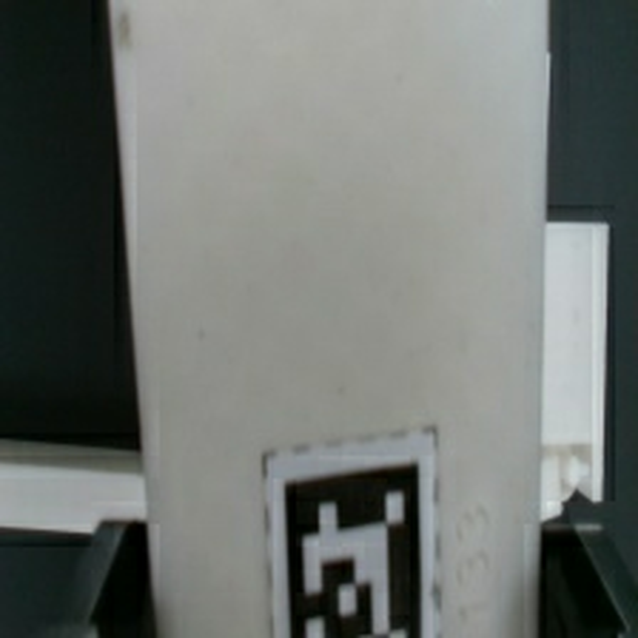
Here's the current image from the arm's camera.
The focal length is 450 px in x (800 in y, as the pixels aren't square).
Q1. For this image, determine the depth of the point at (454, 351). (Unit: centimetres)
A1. About 7.0 centimetres from the camera.

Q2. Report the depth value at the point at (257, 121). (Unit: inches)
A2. Depth: 2.6 inches.

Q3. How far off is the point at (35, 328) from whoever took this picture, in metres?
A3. The camera is 0.278 metres from the point at (35, 328).

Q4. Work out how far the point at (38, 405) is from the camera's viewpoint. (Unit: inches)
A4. Roughly 11.0 inches from the viewpoint.

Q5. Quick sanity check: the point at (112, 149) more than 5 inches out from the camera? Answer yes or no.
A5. Yes.

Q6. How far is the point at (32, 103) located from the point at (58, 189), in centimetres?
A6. That's roughly 3.2 centimetres.

